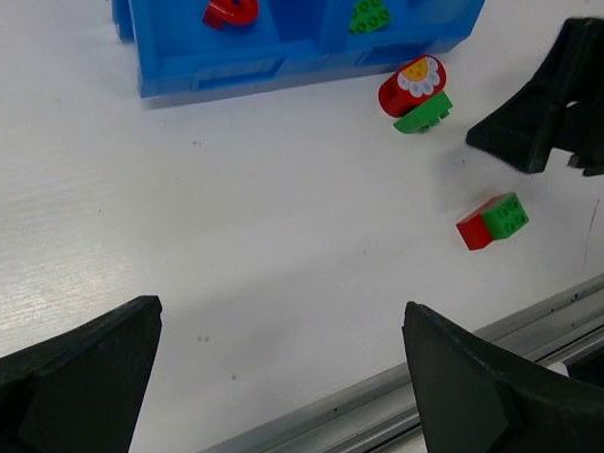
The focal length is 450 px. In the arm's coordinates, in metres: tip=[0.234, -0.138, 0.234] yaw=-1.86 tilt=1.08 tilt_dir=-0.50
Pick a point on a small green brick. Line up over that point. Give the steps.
Small green brick: at (370, 17)
Spot straight below the gripper: (188, 320)
Gap right in the picture ≈ 0.153 m
Gap up in the picture ≈ 0.288 m
Picture right, in the arm's axes = (cos(yaw), sin(yaw)) = (cos(-1.86), sin(-1.86)) = (-0.285, -0.958)
Picture up, in the arm's axes = (-sin(yaw), cos(yaw)) = (0.958, -0.285)
Move = gap right × picture right + gap up × picture up = 0.153 × (-0.285, -0.958) + 0.288 × (0.958, -0.285) = (0.232, -0.229) m
Target = tip + move = (0.234, -0.138) + (0.232, -0.229) = (0.466, -0.367) m
Length of the move = √(0.232² + (-0.229)²) = 0.326 m
Lined up to begin with (within 0.02 m)? 0.326 ≥ 0.02, so no
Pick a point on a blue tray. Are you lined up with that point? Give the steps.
Blue tray: at (299, 42)
Spot straight below the gripper: (188, 320)
Gap right in the picture ≈ 0.067 m
Gap up in the picture ≈ 0.216 m
Picture right, in the arm's axes = (cos(yaw), sin(yaw)) = (cos(-1.86), sin(-1.86)) = (-0.285, -0.958)
Picture up, in the arm's axes = (-sin(yaw), cos(yaw)) = (0.958, -0.285)
Move = gap right × picture right + gap up × picture up = 0.067 × (-0.285, -0.958) + 0.216 × (0.958, -0.285) = (0.188, -0.126) m
Target = tip + move = (0.234, -0.138) + (0.188, -0.126) = (0.422, -0.264) m
Length of the move = √(0.188² + (-0.126)²) = 0.226 m
Lined up (within 0.02 m)? 0.226 ≥ 0.02, so no
